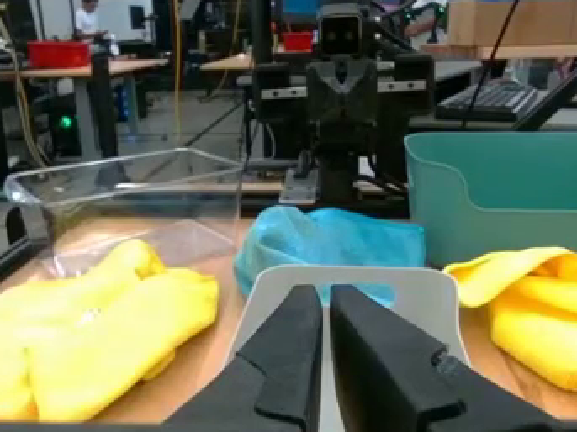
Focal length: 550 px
hand lateral shift for the blue cloth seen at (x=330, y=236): Right: 0.04 m
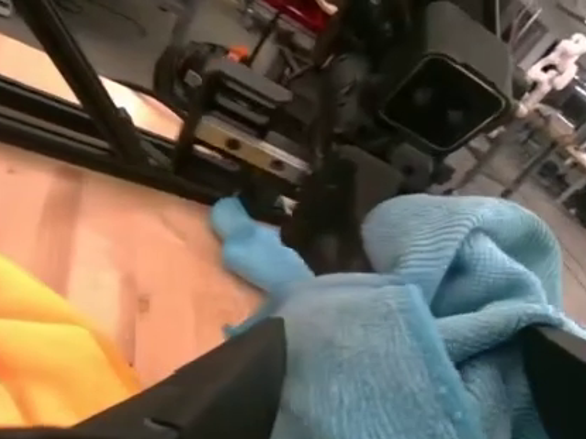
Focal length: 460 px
hand lateral shift for the orange towel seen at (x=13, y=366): Left: 0.21 m
